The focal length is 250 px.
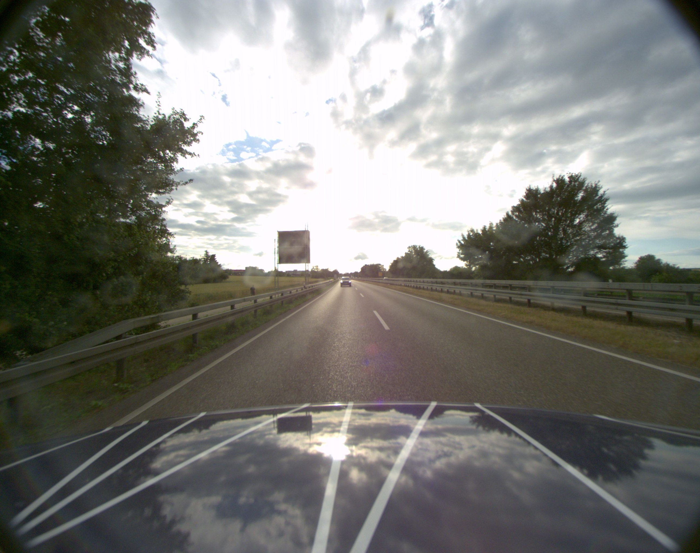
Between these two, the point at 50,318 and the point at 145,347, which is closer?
the point at 145,347

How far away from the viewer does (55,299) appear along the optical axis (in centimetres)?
481

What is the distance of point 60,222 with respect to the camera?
16.2ft

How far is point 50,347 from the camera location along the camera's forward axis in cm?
449

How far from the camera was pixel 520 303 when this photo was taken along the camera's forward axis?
12.9 meters

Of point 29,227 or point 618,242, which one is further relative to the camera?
point 618,242

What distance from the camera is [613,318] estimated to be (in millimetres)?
8313

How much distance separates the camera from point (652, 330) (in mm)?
6823

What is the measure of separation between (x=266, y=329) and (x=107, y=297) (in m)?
4.02

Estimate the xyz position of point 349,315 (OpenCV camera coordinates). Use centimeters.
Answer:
(-9, 157, 1058)

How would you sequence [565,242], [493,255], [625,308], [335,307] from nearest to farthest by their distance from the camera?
1. [625,308]
2. [335,307]
3. [565,242]
4. [493,255]

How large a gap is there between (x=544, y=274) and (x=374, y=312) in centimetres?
2414

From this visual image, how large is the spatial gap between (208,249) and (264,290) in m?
44.9

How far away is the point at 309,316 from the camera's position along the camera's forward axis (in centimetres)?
1051

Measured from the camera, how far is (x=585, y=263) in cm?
2254

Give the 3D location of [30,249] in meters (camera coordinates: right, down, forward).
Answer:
(-6.04, -0.56, 4.63)

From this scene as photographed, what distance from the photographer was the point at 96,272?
17.3 ft

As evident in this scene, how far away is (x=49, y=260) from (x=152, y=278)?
260cm

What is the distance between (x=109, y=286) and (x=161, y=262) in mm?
1395

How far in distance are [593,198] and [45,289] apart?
112ft

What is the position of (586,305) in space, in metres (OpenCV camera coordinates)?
(7.86, 0.88, 8.20)

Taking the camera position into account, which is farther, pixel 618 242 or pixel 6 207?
pixel 618 242

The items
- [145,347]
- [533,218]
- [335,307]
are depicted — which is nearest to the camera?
[145,347]
